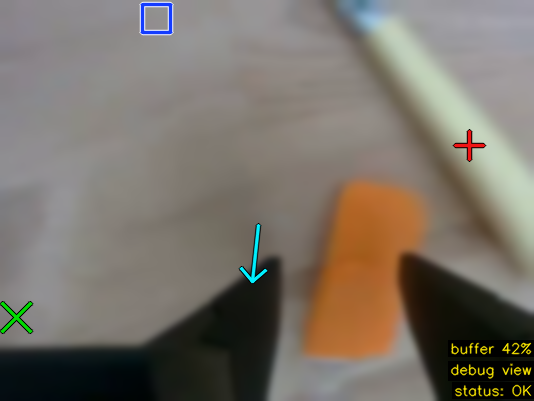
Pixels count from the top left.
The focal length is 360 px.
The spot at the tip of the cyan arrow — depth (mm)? The camera is 86 millimeters from the spot at the tip of the cyan arrow.
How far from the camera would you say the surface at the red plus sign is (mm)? Looks like 103 millimeters.
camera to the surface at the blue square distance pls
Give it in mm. Close to 99 millimeters.
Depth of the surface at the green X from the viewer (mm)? The surface at the green X sits about 118 millimeters away.
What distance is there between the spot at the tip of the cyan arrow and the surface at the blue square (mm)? Looks like 73 millimeters.
